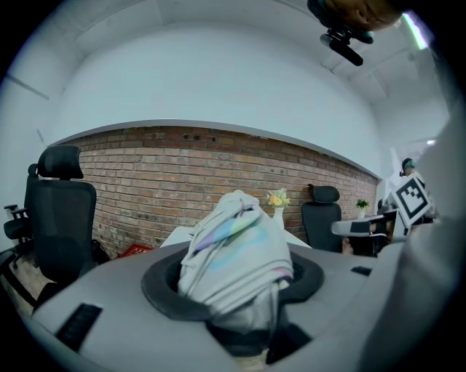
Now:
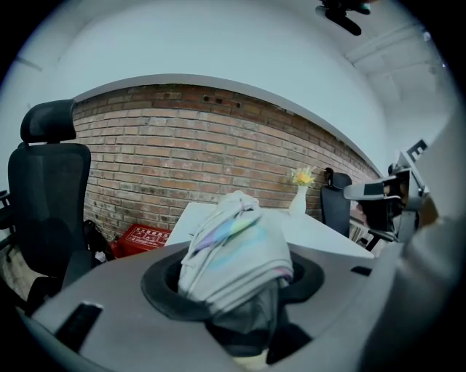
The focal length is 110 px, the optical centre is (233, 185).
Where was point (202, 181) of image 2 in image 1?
[186, 208]
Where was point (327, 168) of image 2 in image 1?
[309, 184]
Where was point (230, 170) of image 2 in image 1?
[210, 197]
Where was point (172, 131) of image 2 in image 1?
[160, 167]
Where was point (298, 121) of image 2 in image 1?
[273, 144]
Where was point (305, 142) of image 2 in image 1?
[282, 162]
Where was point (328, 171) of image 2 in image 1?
[311, 186]
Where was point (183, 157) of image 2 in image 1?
[170, 188]
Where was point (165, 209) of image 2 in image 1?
[158, 232]
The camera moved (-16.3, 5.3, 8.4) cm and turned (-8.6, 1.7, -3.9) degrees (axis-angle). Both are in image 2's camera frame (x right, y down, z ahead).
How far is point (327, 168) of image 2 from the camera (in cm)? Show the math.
Same point in image 1: (309, 184)
Lens distortion: too large to triangulate
Estimated depth: about 73.7 cm
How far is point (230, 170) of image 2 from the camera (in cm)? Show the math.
Same point in image 1: (210, 197)
Lens distortion: small
Corrected for the turn = (210, 197) rotated by (8.6, -1.7, 3.9) degrees = (206, 179)
Disparity in x = 206 - 230 = -24 px
Pixels from centre = 206 - 233 = -27 px
Depth = (focal length * move right - pixels from centre * move ahead) / disparity = (110 * (-16.3) - (-27) * 8.4) / (-24) = (-1793 - (-226.8)) / (-24) = -1566.2 / (-24) = 65.3 cm
